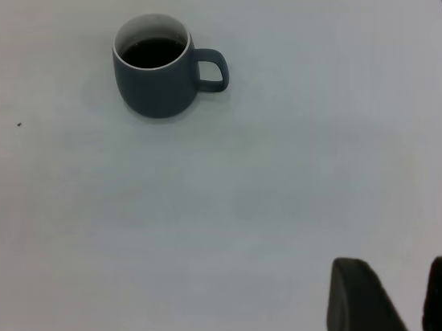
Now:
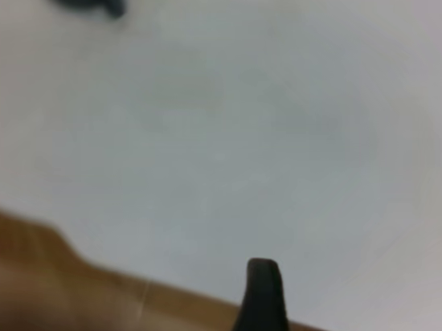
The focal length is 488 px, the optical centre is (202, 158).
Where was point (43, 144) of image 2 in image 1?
[15, 259]
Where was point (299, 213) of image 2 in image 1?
[295, 260]
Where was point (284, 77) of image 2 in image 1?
[243, 132]
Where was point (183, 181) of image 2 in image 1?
[169, 259]
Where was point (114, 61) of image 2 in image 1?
[72, 159]
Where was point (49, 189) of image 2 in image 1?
[30, 304]
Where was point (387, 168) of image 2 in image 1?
[368, 192]
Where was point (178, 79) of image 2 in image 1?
[140, 160]
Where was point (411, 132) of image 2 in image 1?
[380, 153]
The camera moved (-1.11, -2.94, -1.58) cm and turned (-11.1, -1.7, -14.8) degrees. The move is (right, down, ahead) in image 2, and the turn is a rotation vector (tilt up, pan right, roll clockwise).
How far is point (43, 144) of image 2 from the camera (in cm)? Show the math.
In image 1: (15, 259)
Lens distortion: small
Without the rotation = (15, 259) rotated by (11.1, 1.7, 14.8) degrees = (26, 116)
Disparity in y = 116 − 144 = -28 px
Pixels from centre = 116 − 158 = -42 px
Depth = (focal length × move down − pixels from centre × move ahead) ÷ disparity = (488 × (-2.94) − (-42) × (-1.58)) ÷ (-28) = (-1434.72 − 66.36) ÷ (-28) = -1501.08 ÷ (-28) = 53.6 cm
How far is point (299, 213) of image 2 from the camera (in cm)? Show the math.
In image 1: (295, 260)
Lens distortion: small
Without the rotation = (295, 260) rotated by (11.1, 1.7, 14.8) degrees = (291, 187)
Disparity in y = 187 − 213 = -26 px
Pixels from centre = 187 − 158 = 29 px
Depth = (focal length × move down − pixels from centre × move ahead) ÷ disparity = (488 × (-2.94) − 29 × (-1.58)) ÷ (-26) = (-1434.72 − (-45.82)) ÷ (-26) = -1388.9 ÷ (-26) = 53.4 cm
